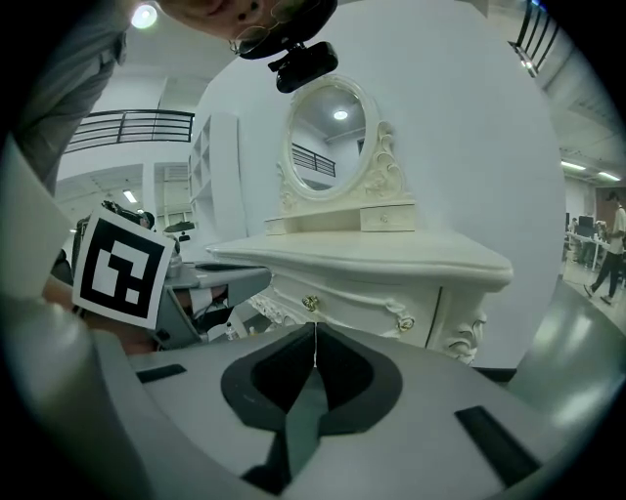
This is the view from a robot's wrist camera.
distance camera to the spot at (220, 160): 948 millimeters
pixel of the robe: can't see any robe
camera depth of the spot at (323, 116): 595 millimeters
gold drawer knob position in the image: (311, 303)
